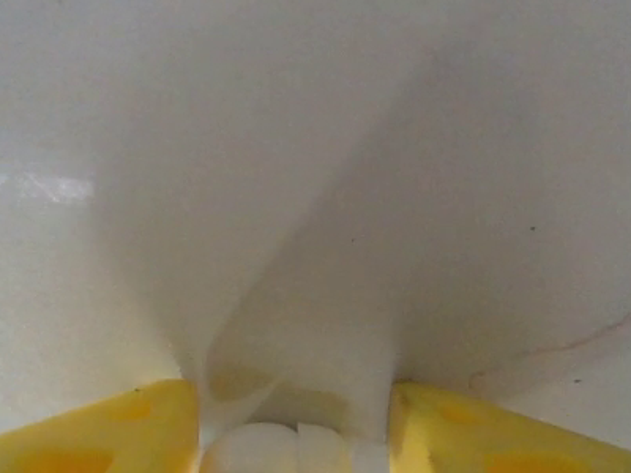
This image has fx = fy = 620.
distance from camera to the spot at x=205, y=100?
approximately 7.0 cm
Looking at this photo, what's the depth of the spot at x=557, y=393?
approximately 9.2 cm
Say which is more distant from the camera: the spot at x=526, y=364 or the spot at x=7, y=5.
the spot at x=526, y=364
So how far away from us is the spot at x=434, y=289 in this picture?
approximately 8.3 cm
Depth of the spot at x=199, y=117 from the viewer?
approximately 7.1 cm
